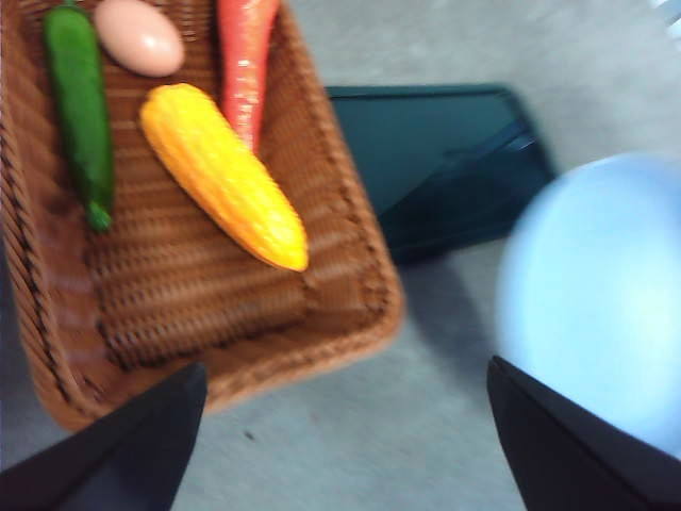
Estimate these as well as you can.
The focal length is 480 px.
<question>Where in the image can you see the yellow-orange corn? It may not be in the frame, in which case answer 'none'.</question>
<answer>(223,176)</answer>
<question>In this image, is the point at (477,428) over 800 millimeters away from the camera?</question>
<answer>nope</answer>
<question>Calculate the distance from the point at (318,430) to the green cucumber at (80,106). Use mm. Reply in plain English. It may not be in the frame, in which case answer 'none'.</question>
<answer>The point at (318,430) and the green cucumber at (80,106) sit about 248 millimeters from each other.</answer>
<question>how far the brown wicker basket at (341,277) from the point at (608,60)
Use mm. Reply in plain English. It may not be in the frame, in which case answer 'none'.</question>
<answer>The brown wicker basket at (341,277) and the point at (608,60) are 594 millimeters apart.</answer>
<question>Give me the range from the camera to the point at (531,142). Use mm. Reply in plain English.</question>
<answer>The camera sees the point at (531,142) at a depth of 525 millimeters.</answer>
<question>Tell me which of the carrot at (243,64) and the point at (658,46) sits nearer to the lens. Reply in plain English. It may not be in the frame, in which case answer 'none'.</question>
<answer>From the camera's viewpoint, the closer of the carrot at (243,64) and the point at (658,46) is the carrot at (243,64).</answer>
